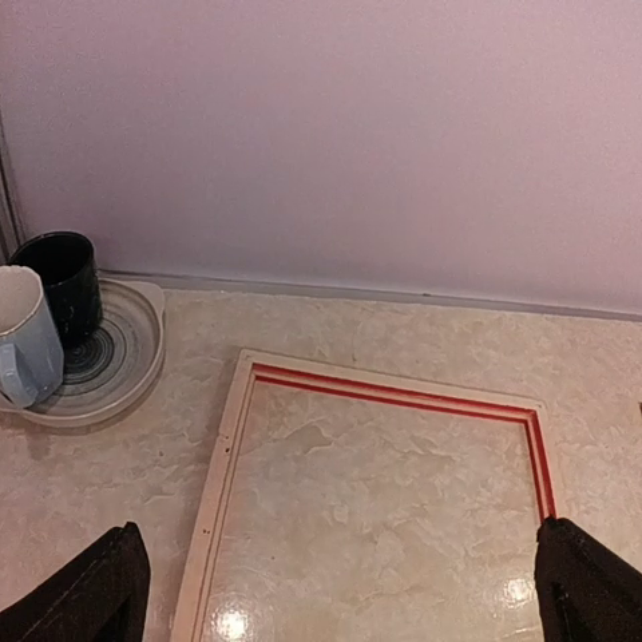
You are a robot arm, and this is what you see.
gripper has to go left to reach the plate located at (133, 363)? Yes or no?
Answer: Yes
Give the horizontal offset in the image from the fingertips to the black mug located at (68, 286).
Answer: Something like 237 millimetres to the left.
Camera distance of the black mug located at (68, 286)?
Answer: I'd say 379 millimetres.
What is the lateral distance, with direction, from the gripper tips to the pale blue mug located at (4, 336)?
Answer: Roughly 245 millimetres to the left.
What's the approach-axis offset to the pale blue mug located at (4, 336) from the fingertips?
Answer: 198 millimetres or so.
